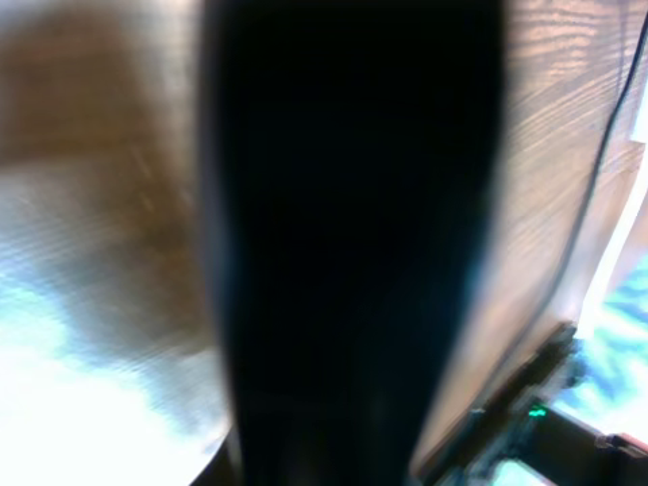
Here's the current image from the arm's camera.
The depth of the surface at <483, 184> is 0.272 m.
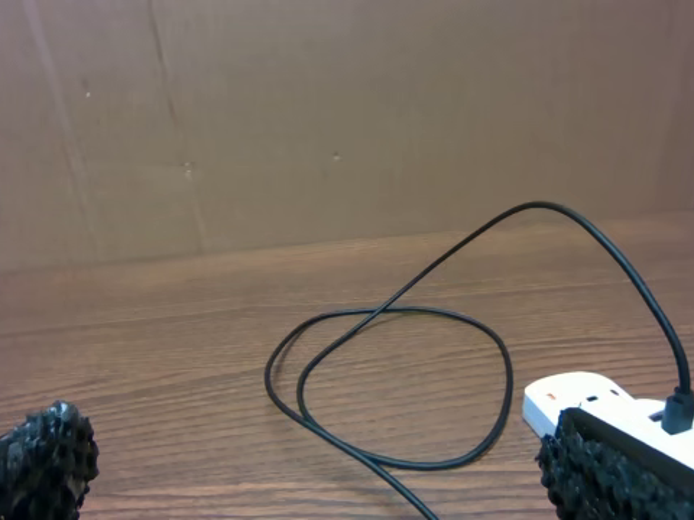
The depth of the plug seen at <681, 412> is 0.235 m.
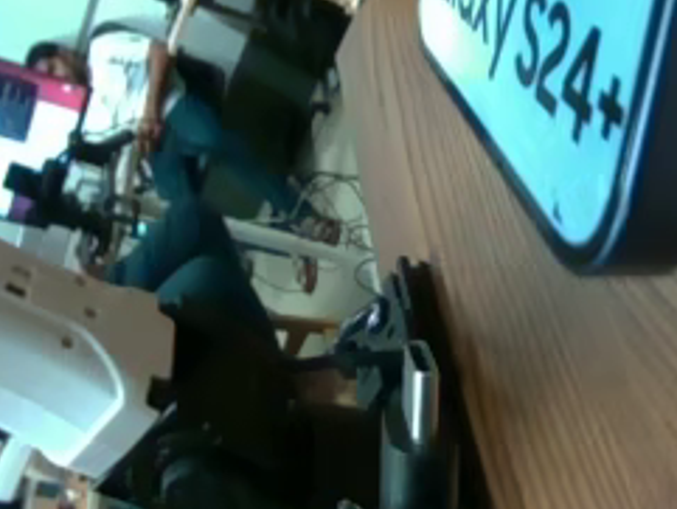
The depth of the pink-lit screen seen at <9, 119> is 3.000 m.
